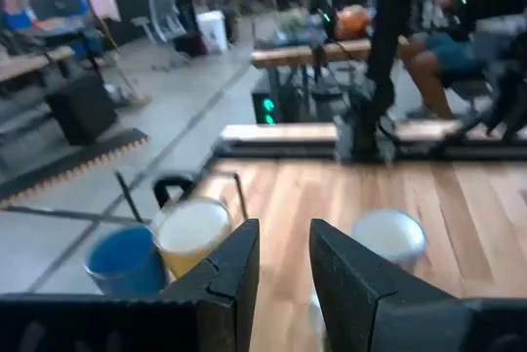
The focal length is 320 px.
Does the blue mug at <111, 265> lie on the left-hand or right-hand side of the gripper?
Left.
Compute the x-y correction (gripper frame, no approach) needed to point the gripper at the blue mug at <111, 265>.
20.0 cm left / 18.5 cm down.
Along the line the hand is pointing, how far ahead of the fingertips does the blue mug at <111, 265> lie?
24.3 cm.
